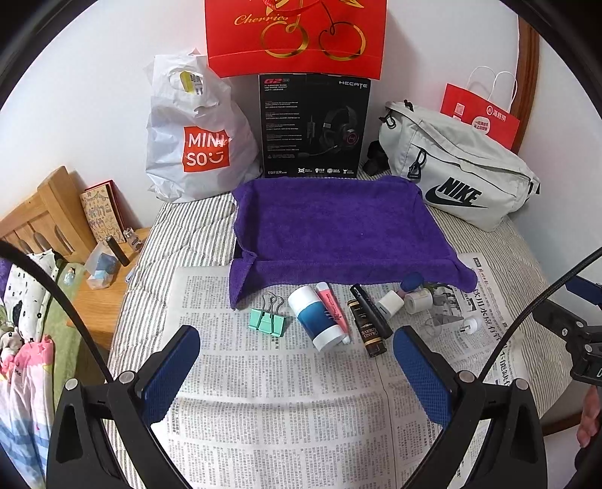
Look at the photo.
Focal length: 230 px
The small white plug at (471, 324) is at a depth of 25.5 cm.
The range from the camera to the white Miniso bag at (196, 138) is 33.0 cm.
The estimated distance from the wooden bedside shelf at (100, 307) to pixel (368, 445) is 67.1 cm.
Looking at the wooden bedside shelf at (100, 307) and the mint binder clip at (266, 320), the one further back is the wooden bedside shelf.
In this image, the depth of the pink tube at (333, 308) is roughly 27.8 cm.
